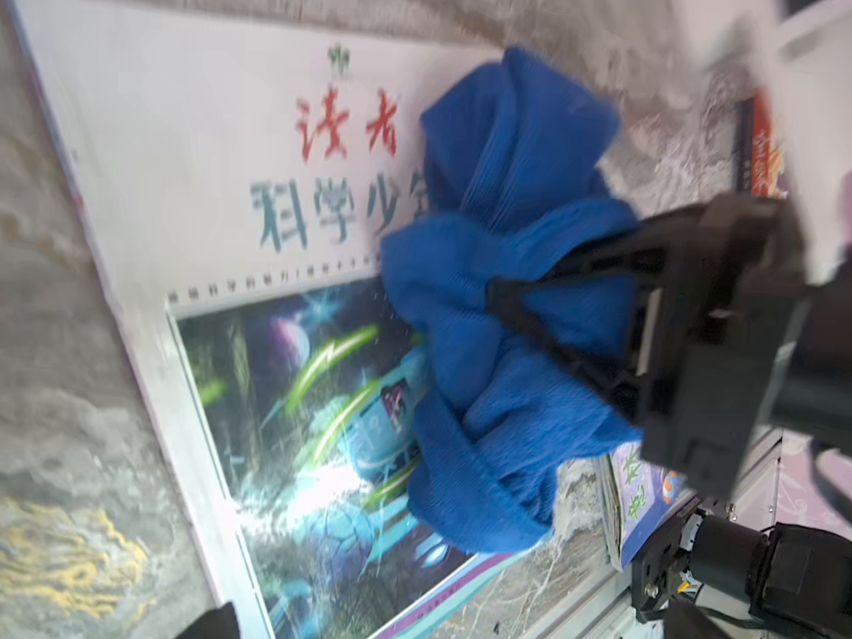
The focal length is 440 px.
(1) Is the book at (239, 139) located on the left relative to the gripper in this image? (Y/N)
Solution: Y
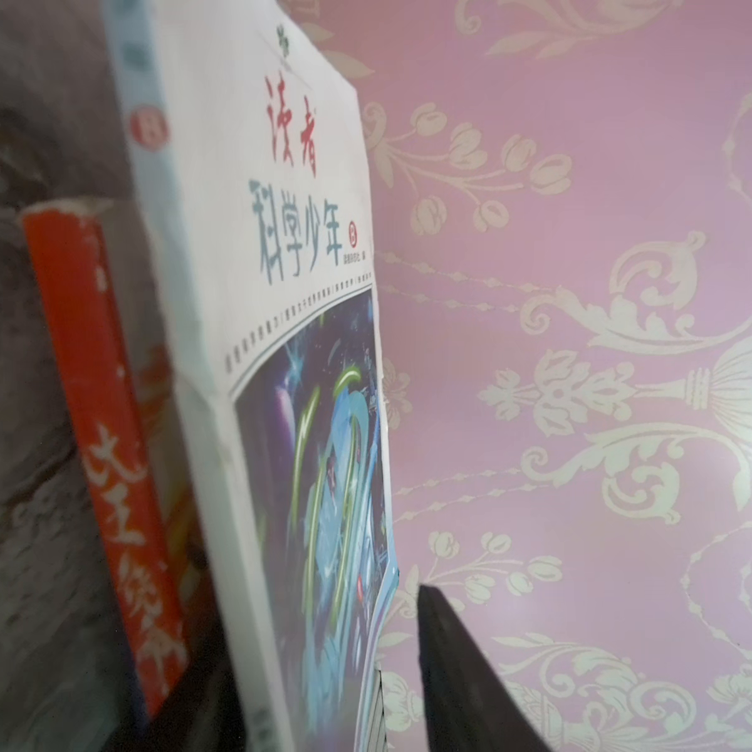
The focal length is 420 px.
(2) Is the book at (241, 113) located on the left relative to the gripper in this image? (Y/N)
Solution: Y
